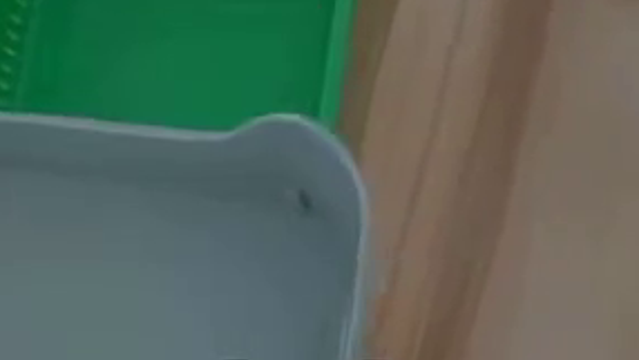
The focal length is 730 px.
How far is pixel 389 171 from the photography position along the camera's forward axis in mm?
436

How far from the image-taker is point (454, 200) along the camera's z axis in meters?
0.429

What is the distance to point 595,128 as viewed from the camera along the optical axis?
1.414 feet

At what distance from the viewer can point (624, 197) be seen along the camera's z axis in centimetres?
42.1

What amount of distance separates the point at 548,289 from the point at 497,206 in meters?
0.054

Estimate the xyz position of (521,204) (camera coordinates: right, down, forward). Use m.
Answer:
(0.113, 0.015, 0.425)

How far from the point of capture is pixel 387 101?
0.445 metres

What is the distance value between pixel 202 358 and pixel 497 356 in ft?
0.874

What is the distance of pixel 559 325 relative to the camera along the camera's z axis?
408mm

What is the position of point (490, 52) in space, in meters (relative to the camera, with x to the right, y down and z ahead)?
(0.098, -0.072, 0.446)

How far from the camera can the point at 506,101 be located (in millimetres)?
439

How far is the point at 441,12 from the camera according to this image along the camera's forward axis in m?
0.454

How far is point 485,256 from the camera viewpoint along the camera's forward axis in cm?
42.0

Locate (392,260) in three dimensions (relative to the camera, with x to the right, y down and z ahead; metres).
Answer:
(0.041, 0.047, 0.424)
